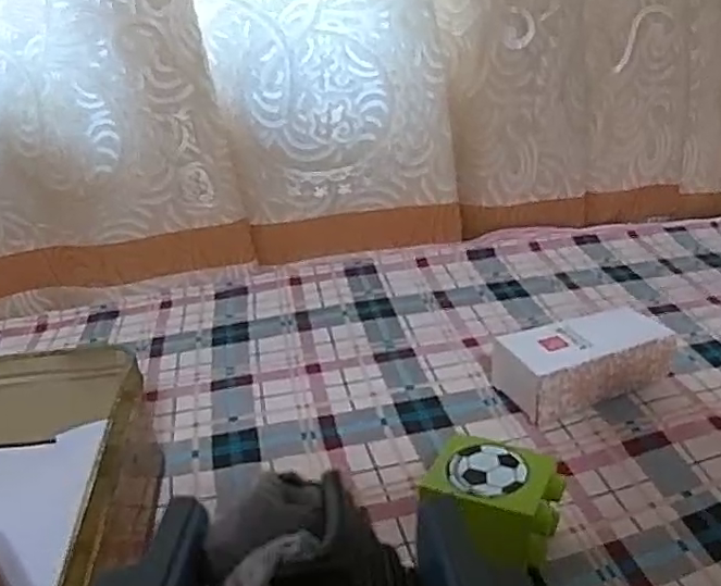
The surface at column 672, row 486 is at a depth of twenty-three centimetres.
The surface at column 494, row 192 is at a depth of forty-eight centimetres.
The surface at column 653, row 251 is at a depth of forty-five centimetres.
The surface at column 467, row 440 is at a depth of twenty-two centimetres.
The surface at column 360, row 101 is at a depth of forty-two centimetres.
The surface at column 207, row 196 is at a depth of forty-three centimetres.
In this image, the depth of the surface at column 25, row 49 is roughly thirty-seven centimetres.
